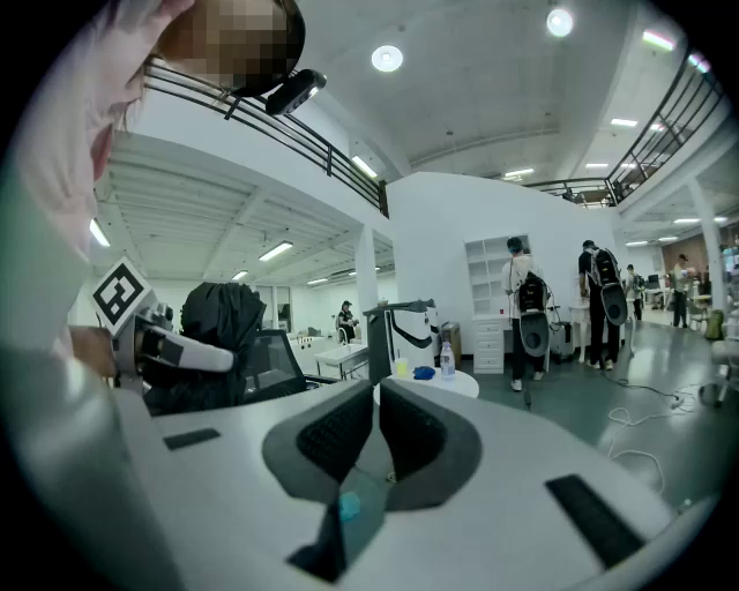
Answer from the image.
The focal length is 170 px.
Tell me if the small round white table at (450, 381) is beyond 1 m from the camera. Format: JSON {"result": false}
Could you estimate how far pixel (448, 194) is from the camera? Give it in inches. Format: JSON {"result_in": 111.5}
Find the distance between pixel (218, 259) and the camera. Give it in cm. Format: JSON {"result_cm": 339.1}
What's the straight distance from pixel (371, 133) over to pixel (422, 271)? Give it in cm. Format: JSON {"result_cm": 373.3}
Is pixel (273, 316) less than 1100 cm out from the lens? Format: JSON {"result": true}
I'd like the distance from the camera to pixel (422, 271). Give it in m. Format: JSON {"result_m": 3.097}
